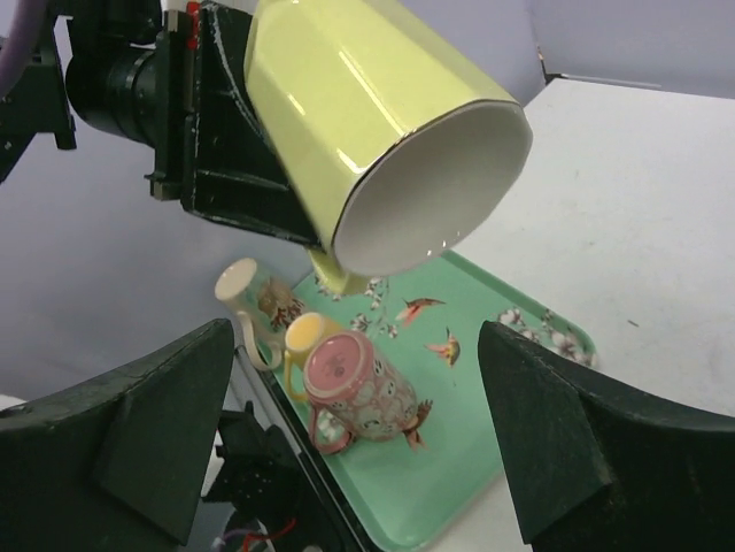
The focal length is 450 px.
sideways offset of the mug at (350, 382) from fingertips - left by 11 mm
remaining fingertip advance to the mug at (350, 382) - 127 mm
